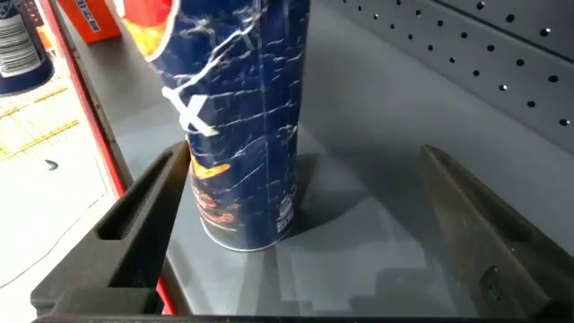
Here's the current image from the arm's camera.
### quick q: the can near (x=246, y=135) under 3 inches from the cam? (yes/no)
No.

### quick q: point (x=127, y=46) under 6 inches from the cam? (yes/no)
No.

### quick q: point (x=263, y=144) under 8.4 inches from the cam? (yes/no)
Yes.

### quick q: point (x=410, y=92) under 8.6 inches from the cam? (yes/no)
No.

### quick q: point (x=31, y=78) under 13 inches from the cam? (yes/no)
Yes.

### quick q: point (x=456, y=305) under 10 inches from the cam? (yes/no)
Yes.

